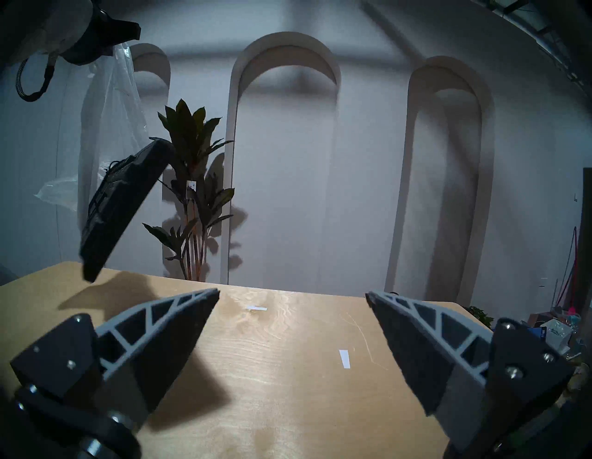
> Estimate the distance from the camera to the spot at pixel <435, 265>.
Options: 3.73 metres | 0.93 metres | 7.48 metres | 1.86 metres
1.86 metres
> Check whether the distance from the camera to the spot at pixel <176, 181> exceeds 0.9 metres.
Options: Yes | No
Yes
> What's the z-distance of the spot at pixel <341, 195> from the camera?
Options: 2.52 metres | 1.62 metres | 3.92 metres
1.62 metres
